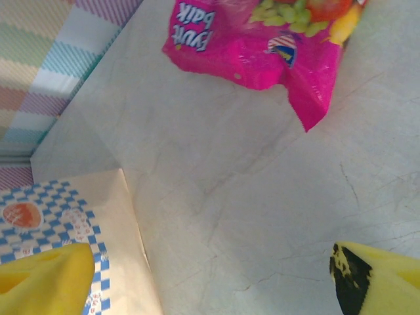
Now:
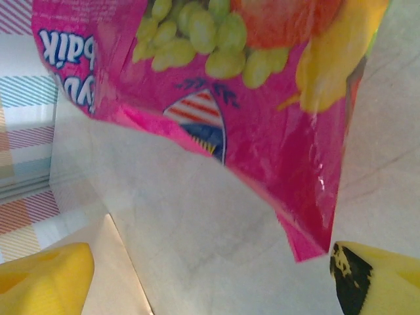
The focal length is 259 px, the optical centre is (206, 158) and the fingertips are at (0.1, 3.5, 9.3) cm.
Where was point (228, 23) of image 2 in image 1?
[302, 13]
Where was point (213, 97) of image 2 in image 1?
[292, 38]
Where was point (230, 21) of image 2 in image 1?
[303, 12]
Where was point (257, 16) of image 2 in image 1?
[317, 10]
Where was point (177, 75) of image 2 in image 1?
[276, 28]
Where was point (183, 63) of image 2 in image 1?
[279, 25]
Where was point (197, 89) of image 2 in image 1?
[285, 34]
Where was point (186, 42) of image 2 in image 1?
[281, 17]
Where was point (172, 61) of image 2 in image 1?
[273, 23]
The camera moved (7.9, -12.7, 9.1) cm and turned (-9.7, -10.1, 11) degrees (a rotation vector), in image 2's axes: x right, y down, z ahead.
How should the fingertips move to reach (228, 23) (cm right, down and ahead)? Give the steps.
In image 1: (302, 13)
Lens distortion: small
Without the rotation = (302, 13) rotated by (9.7, 10.1, -11) degrees = (333, -93)
Shift in y = -93 - 23 = -116 px
Pixels from centre = -93 - 158 = -251 px
Depth = (focal length × move down - pixels from centre × move ahead) / shift = (259 × (-12.7) - (-251) × 9.1) / (-116) = (-3289.3 - (-2284.1)) / (-116) = -1005.2 / (-116) = 8.7 cm
Right of the camera = (x - centre x) × depth / focal length = (228 - 206) × 8.7 / 259 = 0.7 cm
Down from the camera = (y - centre y) × depth / focal length = (23 - 158) × 8.7 / 259 = -4.5 cm
Offset = (right, down, depth) - fingertips = (0.7, -4.5, 8.7) - (0.1, 3.5, 9.3) = (0.6, -8.0, -0.6) cm
Between the fingers? no
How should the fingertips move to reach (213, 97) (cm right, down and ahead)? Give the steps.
In image 1: (292, 38)
Lens distortion: small
Without the rotation = (292, 38) rotated by (9.7, 10.1, -11) degrees = (325, -55)
Shift in y = -55 - 97 = -152 px
Pixels from centre = -55 - 158 = -213 px
Depth = (focal length × move down - pixels from centre × move ahead) / shift = (259 × (-12.7) - (-213) × 9.1) / (-152) = (-3289.3 - (-1938.3)) / (-152) = -1351 / (-152) = 8.9 cm
Right of the camera = (x - centre x) × depth / focal length = (213 - 206) × 8.9 / 259 = 0.2 cm
Down from the camera = (y - centre y) × depth / focal length = (97 - 158) × 8.9 / 259 = -2.1 cm
Offset = (right, down, depth) - fingertips = (0.2, -2.1, 8.9) - (0.1, 3.5, 9.3) = (0.1, -5.6, -0.4) cm
Between the fingers? no
